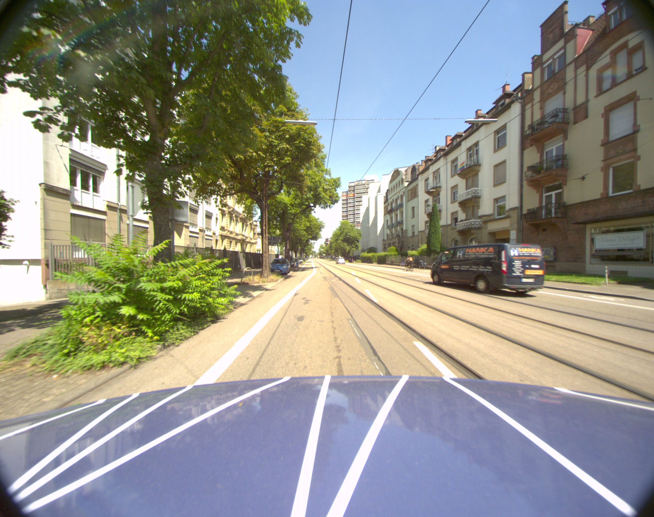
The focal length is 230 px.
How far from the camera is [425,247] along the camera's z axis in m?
27.9

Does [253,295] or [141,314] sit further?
[253,295]

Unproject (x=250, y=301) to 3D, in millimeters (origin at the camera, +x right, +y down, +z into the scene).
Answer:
(-3113, 1588, 9157)

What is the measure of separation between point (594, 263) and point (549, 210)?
288 inches

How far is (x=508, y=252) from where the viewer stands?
312 inches

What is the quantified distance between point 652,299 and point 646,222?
979 centimetres

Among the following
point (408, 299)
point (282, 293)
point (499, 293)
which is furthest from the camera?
point (282, 293)

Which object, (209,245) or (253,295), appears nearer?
(253,295)

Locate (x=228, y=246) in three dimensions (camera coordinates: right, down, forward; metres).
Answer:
(-15.35, -2.32, 35.47)

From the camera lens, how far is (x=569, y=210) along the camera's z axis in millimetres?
16850

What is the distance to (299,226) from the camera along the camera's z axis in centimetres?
3555

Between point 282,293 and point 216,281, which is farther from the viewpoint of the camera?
point 282,293

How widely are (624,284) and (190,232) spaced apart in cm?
3172

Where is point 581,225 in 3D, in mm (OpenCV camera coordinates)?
(17809, -2513, 16122)

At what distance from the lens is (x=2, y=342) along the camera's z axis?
431 centimetres

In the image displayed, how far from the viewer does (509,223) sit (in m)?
21.8

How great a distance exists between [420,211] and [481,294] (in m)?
34.3

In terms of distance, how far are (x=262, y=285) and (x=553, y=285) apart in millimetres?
12276

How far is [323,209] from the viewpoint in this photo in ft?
101

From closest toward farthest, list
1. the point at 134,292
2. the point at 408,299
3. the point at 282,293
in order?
the point at 134,292 < the point at 408,299 < the point at 282,293

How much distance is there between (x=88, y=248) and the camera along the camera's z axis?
1350 cm

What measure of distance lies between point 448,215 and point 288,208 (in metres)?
22.8

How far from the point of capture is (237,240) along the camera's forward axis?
3988 centimetres
